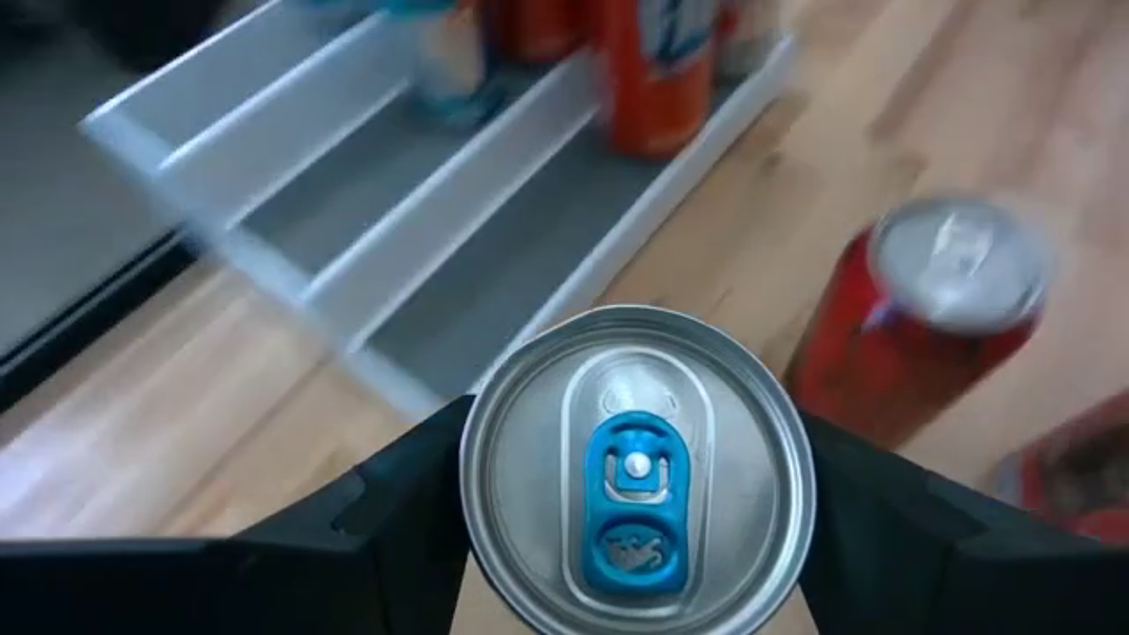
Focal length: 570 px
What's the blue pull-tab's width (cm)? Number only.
1.4
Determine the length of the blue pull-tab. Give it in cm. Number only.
2.4
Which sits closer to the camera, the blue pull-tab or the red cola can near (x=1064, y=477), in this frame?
blue pull-tab
